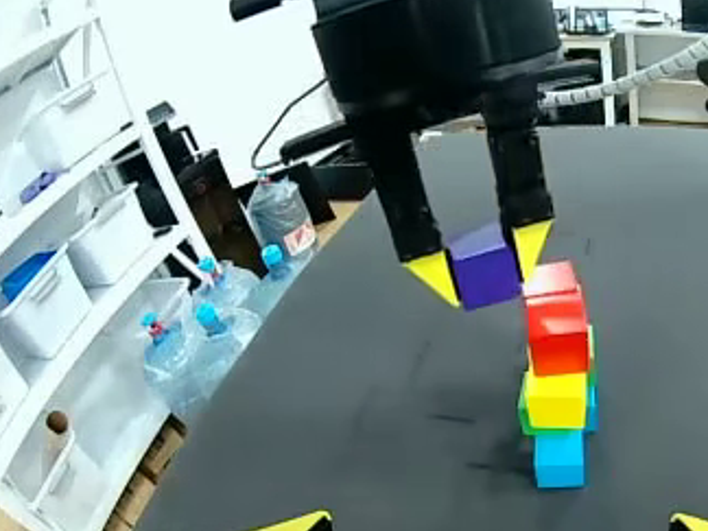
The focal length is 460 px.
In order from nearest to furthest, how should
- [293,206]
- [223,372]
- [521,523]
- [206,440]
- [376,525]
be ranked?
[521,523] → [376,525] → [206,440] → [223,372] → [293,206]

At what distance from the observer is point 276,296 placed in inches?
54.51

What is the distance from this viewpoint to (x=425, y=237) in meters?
0.20

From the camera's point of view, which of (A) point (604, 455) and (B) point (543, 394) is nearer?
(B) point (543, 394)

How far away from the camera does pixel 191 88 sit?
2.23 metres

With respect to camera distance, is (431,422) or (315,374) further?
(315,374)

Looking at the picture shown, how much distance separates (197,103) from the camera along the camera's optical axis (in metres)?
2.27

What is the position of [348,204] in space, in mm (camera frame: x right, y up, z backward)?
(-41, 348, -2639)

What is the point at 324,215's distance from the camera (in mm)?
2472

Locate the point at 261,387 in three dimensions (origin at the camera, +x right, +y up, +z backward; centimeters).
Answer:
(-9.5, -11.4, -43.8)

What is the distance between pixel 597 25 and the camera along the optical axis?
2.05 m

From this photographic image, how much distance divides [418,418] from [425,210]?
0.644 ft

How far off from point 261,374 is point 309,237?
6.096 feet

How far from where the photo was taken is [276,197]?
2139mm

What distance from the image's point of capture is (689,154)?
55.3cm

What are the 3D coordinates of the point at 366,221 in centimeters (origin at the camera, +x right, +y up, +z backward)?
(1.5, 6.1, -65.2)

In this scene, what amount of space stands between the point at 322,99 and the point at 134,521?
2650 millimetres

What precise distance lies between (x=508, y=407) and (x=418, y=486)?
90 millimetres

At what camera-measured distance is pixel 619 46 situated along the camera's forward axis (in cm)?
221.4

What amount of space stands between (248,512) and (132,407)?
1.48 meters

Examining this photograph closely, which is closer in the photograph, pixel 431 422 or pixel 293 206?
pixel 431 422

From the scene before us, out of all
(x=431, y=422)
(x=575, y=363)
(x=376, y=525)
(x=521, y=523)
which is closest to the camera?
(x=575, y=363)

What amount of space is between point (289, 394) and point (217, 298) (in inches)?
44.14
